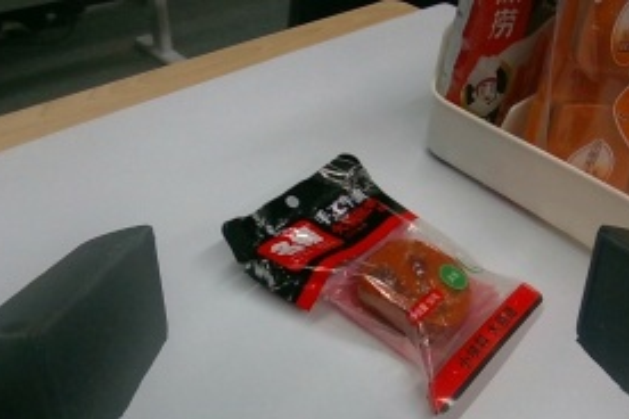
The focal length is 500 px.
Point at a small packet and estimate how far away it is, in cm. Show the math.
Location: (333, 244)
Endpoints: (277, 198), (490, 354)
Apparent size = √((490 − 277)² + (354 − 198)²) = 264 px
Physical size ≈ 15.1 cm
Depth = focal length × physical size ÷ apparent size = 500 × 15.1 ÷ 264 = 28.6 cm
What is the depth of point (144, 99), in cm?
40.9
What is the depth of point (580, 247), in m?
0.326
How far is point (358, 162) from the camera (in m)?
0.323
